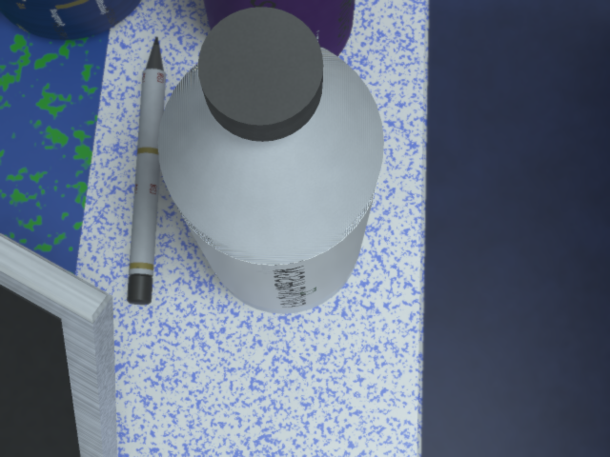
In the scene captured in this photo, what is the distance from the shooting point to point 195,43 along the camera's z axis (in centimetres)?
45.2

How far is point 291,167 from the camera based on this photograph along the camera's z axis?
26.1cm

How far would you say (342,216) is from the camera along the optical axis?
28.6 centimetres

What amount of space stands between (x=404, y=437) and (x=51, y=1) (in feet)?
0.767

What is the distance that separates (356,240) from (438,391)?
3.010 ft

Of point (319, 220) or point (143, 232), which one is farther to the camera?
point (143, 232)

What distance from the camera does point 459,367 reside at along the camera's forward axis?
4.045 feet

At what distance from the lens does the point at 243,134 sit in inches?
9.50

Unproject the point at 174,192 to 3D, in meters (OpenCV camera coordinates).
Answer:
(-0.038, -0.010, 0.289)

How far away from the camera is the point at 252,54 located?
0.235m

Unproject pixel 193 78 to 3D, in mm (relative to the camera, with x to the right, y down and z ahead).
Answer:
(-32, -43, 283)

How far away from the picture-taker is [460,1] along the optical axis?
52.67 inches

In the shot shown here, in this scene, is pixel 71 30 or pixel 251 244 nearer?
pixel 251 244

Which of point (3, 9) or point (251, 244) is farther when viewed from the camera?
point (3, 9)

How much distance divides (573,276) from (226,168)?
3.477 ft

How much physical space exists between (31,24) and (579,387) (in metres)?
0.963

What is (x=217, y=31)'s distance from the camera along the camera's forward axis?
237 mm
